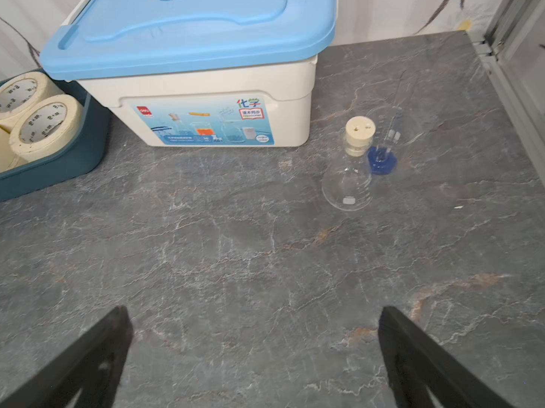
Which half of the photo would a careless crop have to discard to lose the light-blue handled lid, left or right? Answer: Left
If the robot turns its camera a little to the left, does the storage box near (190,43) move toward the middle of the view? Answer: Yes
